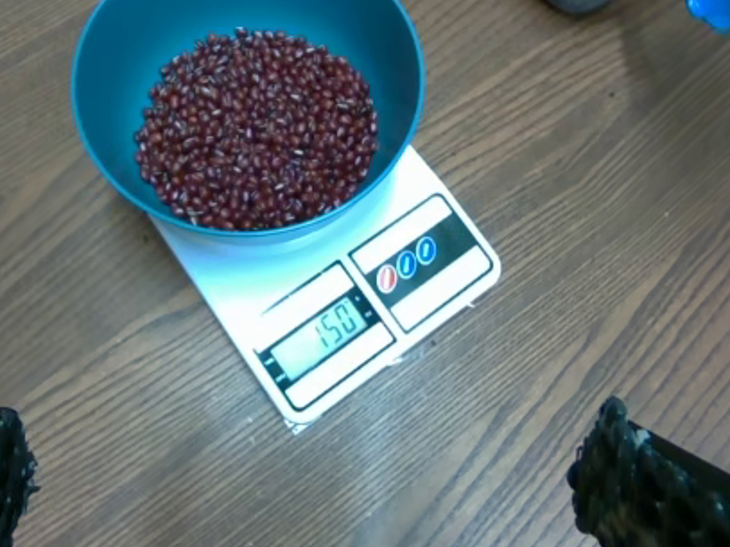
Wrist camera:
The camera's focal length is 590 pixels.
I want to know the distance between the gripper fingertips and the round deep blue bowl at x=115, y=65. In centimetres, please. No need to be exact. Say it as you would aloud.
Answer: Twenty-six centimetres.
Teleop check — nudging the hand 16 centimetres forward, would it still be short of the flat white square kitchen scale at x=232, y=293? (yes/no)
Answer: Yes.
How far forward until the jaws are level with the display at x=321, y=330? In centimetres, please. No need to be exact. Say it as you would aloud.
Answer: Nineteen centimetres.
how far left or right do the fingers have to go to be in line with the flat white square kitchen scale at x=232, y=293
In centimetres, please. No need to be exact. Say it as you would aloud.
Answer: Left: five centimetres.
